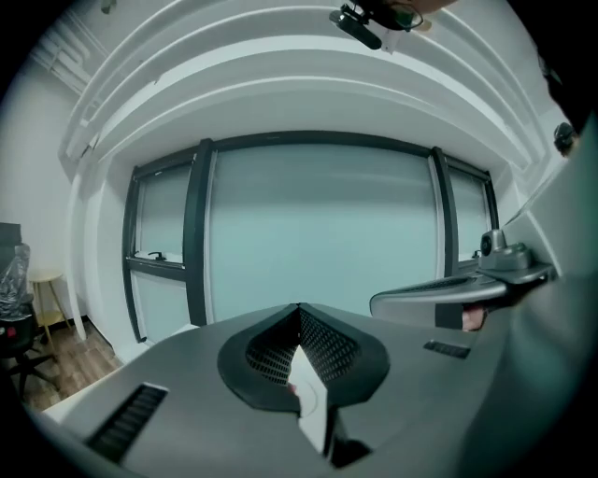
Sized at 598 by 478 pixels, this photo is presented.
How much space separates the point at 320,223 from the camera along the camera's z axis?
799 mm

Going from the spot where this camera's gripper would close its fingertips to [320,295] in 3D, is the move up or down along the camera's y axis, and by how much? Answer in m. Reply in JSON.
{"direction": "down", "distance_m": 0.286}

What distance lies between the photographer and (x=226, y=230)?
2.667 feet

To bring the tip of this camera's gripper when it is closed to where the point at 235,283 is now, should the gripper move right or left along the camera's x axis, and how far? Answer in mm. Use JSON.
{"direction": "left", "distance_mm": 398}

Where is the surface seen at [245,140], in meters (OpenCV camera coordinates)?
(-0.351, -0.631, 0.775)

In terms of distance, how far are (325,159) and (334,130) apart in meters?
0.199

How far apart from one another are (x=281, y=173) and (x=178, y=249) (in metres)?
0.912

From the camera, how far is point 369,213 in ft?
2.593

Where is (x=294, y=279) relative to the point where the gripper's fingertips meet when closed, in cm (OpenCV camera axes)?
(-3.5, 18.9, 68.3)

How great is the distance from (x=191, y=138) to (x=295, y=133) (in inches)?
28.15

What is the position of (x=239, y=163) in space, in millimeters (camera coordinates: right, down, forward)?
(-395, -490, 830)

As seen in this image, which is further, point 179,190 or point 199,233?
point 179,190

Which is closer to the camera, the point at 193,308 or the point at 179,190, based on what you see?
the point at 193,308

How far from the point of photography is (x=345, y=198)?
800 mm

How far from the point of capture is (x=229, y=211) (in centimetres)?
81.7

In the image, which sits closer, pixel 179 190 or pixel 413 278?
pixel 413 278

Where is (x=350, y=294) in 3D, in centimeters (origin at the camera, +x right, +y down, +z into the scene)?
(30.5, 33.9, 77.7)

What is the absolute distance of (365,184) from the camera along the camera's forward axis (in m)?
0.798

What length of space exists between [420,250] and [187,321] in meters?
1.724

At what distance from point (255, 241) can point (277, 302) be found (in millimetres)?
385

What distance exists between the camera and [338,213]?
0.797m

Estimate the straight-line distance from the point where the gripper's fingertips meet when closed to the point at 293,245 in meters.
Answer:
0.691

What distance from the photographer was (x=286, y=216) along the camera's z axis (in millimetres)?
807

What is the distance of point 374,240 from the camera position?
0.783 m

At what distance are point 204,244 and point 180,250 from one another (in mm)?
276
